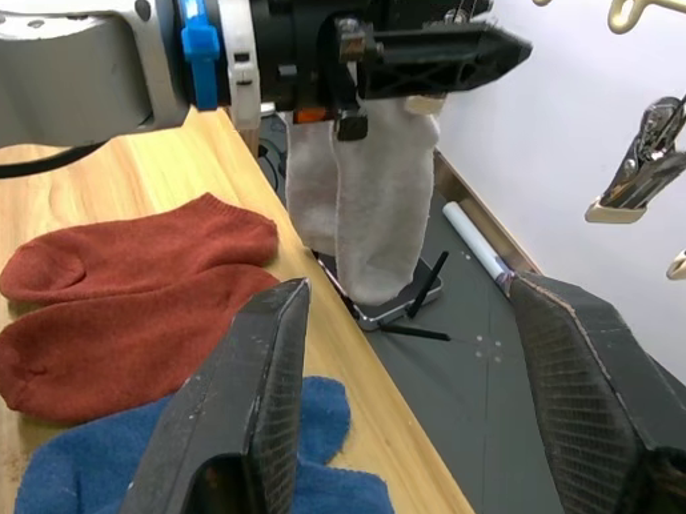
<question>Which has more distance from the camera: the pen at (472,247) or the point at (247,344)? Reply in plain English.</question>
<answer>Of the two, the point at (247,344) and the pen at (472,247), the farther is the pen at (472,247).</answer>
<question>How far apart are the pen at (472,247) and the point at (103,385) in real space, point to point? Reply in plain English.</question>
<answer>As the crow flies, the pen at (472,247) to the point at (103,385) is 111.8 cm.</answer>
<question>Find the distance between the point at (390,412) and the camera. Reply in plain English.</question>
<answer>The distance between the lens and the point at (390,412) is 36.7 cm.</answer>
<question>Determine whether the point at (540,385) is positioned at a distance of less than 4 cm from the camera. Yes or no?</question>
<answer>No.</answer>
